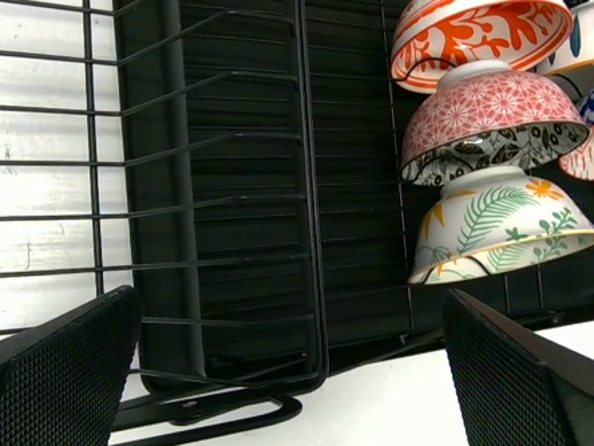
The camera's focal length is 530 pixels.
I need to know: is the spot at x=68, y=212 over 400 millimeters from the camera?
No.

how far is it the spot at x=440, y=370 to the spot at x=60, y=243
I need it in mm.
306 millimeters.

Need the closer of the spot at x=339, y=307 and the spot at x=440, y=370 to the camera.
The spot at x=339, y=307.

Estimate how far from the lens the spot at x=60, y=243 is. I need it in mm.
319 millimeters.

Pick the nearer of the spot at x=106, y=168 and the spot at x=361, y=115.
The spot at x=106, y=168.

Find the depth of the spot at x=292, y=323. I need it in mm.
349 millimeters.

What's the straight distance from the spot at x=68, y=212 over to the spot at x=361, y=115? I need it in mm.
209 millimeters.

